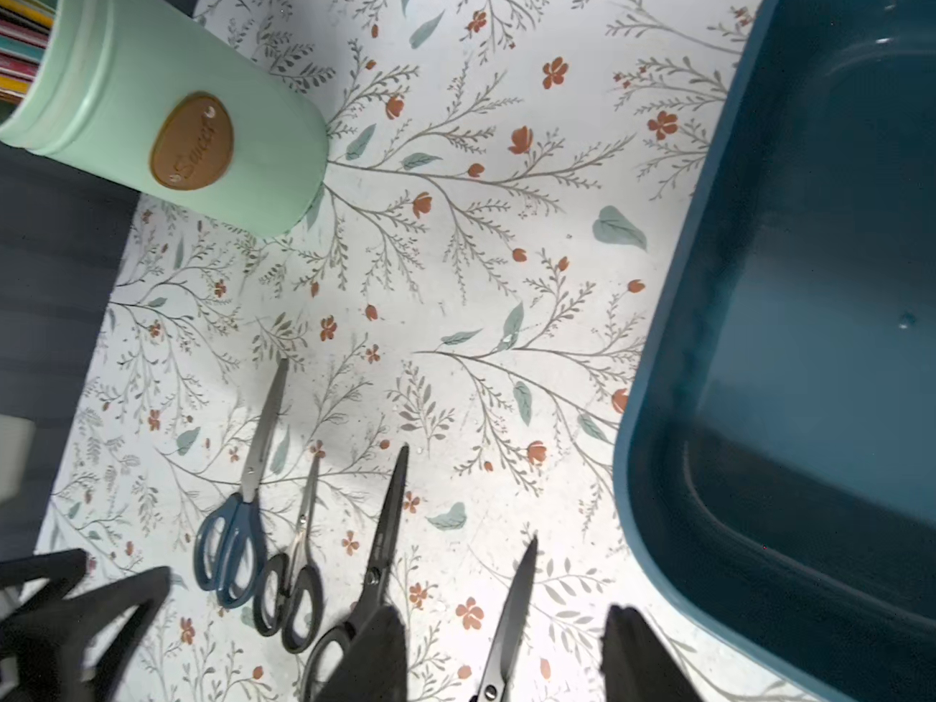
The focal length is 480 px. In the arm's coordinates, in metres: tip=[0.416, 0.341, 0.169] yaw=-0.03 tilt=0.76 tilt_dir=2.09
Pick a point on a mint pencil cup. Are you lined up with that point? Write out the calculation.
Mint pencil cup: at (146, 106)
Spot straight below the gripper: (622, 549)
Gap right in the image ≈ -0.224 m
Gap up in the image ≈ 0.190 m
Image right, in the arm's axes = (cos(yaw), sin(yaw)) = (cos(-0.03), sin(-0.03)) = (1.000, -0.030)
Image up, in the arm's axes = (-sin(yaw), cos(yaw)) = (0.030, 1.000)
Move = gap right × image right + gap up × image up = -0.224 × (1.000, -0.030) + 0.190 × (0.030, 1.000) = (-0.218, 0.197) m
New position = tip + move = (0.416, 0.341) + (-0.218, 0.197) = (0.198, 0.538) m
Distance to move = √((-0.218)² + 0.197²) = 0.294 m
Lined up (within 0.02 m)? 0.294 ≥ 0.02, so no
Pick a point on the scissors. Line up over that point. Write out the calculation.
Scissors: at (242, 537)
Spot straight below the gripper: (622, 549)
Gap right in the image ≈ -0.294 m
Gap up in the image ≈ -0.031 m, ignoring height (the point only appears above the landing spot because of the viewpoint)
Image right, in the arm's axes = (cos(yaw), sin(yaw)) = (cos(-0.03), sin(-0.03)) = (1.000, -0.030)
Image up, in the arm's axes = (-sin(yaw), cos(yaw)) = (0.030, 1.000)
Move = gap right × image right + gap up × image up = -0.294 × (1.000, -0.030) + (-0.031) × (0.030, 1.000) = (-0.295, -0.022) m
New position = tip + move = (0.416, 0.341) + (-0.295, -0.022) = (0.121, 0.319) m
Distance to move = √((-0.295)² + (-0.022)²) = 0.296 m
Lined up to begin with (within 0.02 m)? 0.296 ≥ 0.02, so no
